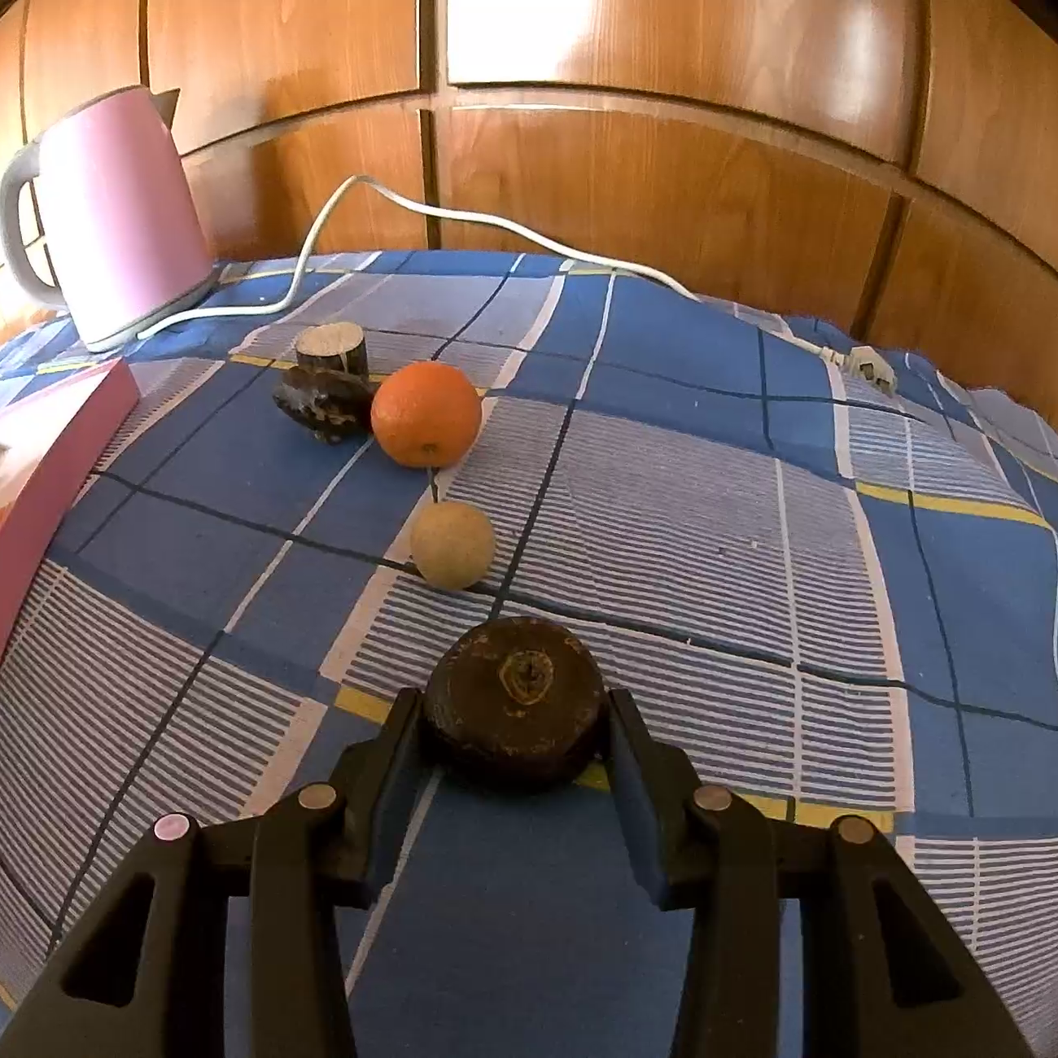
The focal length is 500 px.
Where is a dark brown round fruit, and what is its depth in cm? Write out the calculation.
Pixel: (515, 692)
Edges: (428, 683), (600, 720)
Apparent span = √((600 - 428)² + (720 - 683)²) = 176 px
Physical span ≈ 3.9 cm
Distance from the camera = focal length × physical span / apparent span = 500 × 3.9 / 176 = 11.1 cm
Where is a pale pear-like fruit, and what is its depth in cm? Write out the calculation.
Pixel: (453, 544)
Edges: (452, 501), (452, 591)
Apparent span = 591 - 501 = 90 px
Physical span ≈ 2.6 cm
Distance from the camera = focal length × physical span / apparent span = 500 × 2.6 / 90 = 14.4 cm
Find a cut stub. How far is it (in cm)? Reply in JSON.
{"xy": [331, 345], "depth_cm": 20.9}
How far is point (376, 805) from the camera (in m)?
0.073
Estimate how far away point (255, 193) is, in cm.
35.9
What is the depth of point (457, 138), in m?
0.301
